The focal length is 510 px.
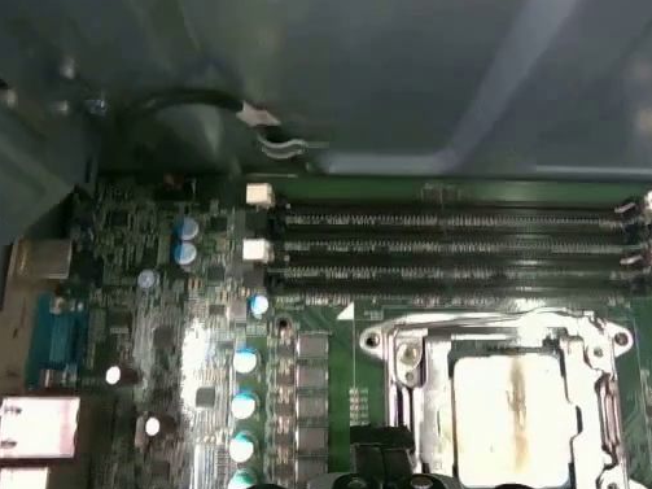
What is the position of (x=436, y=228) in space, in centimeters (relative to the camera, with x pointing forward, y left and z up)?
(19.8, -4.3, 0.6)

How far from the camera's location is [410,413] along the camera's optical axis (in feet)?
0.584

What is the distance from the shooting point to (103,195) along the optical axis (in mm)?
201

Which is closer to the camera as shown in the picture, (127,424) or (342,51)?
(342,51)

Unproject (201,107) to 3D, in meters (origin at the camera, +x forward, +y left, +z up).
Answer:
(0.154, 0.037, 0.041)

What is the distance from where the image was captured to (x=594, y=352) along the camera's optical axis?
0.600 ft

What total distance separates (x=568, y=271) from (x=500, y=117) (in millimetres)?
72

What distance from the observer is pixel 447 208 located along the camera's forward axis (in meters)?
0.200

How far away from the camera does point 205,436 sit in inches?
7.12

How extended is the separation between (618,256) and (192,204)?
0.167m

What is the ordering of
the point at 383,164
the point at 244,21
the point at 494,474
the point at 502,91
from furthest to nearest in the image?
the point at 383,164 → the point at 494,474 → the point at 502,91 → the point at 244,21

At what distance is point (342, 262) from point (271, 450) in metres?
0.072

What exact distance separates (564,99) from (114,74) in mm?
127

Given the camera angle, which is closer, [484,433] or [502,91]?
[502,91]

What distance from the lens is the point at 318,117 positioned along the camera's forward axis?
0.168m

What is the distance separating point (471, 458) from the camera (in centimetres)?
17.3

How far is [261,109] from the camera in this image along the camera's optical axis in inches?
6.42

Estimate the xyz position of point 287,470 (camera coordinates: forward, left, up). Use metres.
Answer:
(0.177, 0.013, -0.078)

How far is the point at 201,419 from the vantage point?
182 millimetres

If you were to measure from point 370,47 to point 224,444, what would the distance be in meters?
0.138

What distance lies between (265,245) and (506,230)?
0.307ft

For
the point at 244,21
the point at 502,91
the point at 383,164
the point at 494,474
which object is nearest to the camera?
the point at 244,21

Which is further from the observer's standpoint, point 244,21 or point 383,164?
point 383,164
